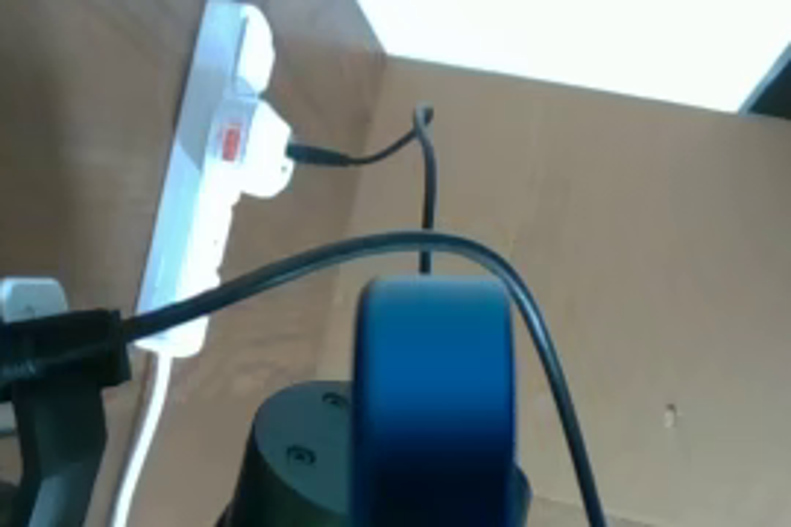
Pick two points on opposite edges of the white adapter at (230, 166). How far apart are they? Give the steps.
Real size ≈ 6.6 cm
Edges: (170, 153), (284, 178)
Size in pixels = √((284 − 170)² + (178 − 153)²) = 117 px
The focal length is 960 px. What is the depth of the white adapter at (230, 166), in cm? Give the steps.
Distance from the camera = focal length × real size / size in pixels = 960 × 6.6 / 117 = 54.2 cm
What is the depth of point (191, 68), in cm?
53.8
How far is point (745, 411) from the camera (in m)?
0.89
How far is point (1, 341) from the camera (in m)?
0.24
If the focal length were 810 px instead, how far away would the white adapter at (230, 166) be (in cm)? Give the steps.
Distance from the camera = focal length × real size / size in pixels = 810 × 6.6 / 117 = 45.7 cm
